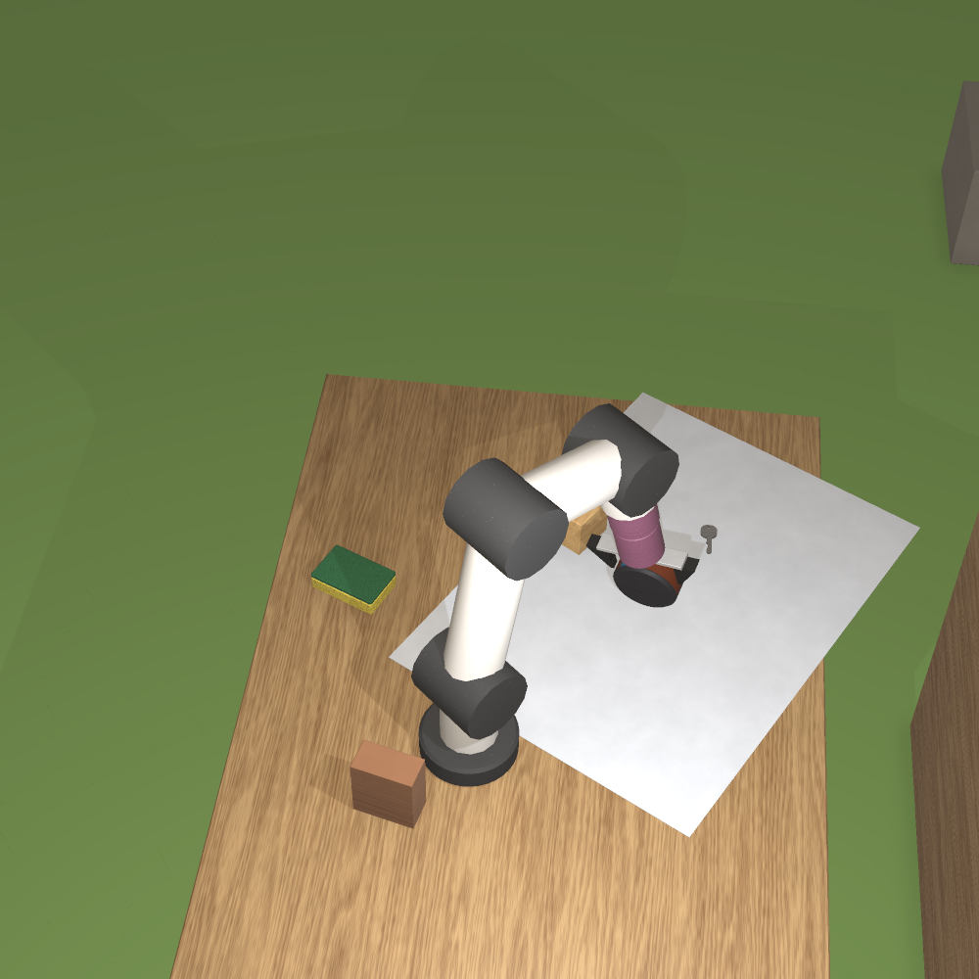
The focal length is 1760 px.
**Question:** Not the pixel distance, the real one: how far is point x=463, y=740 from the sponge at pixel x=353, y=579?
**Answer:** Straight line: 0.31 metres.

**Question:** How far is the key at pixel x=709, y=536 from where the picture was taken?
**Answer:** That's 2.37 metres.

**Question:** Check: the box at pixel x=388, y=783 nearer than 1 metre to camera?
**Answer:** nope

**Question:** depth check: point x=944, y=443 vs point x=397, y=817, which is farther
**Answer:** Point x=944, y=443 is the farther one.

